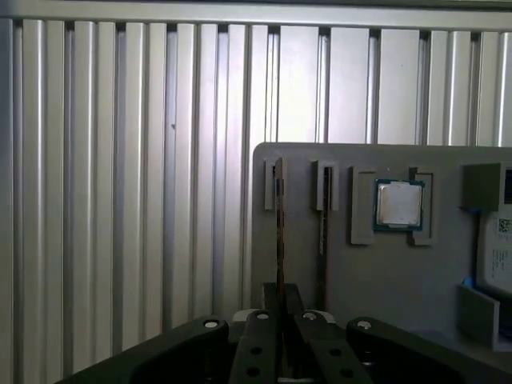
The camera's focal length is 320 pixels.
The real-world width of the square silver processor at (398,198) is close to 33 millimeters.
The range from the camera to the pale grey plastic holder tray at (401,279) is 243 millimeters.
The distance between the lens and the square silver processor at (398,198) is 228 millimeters.
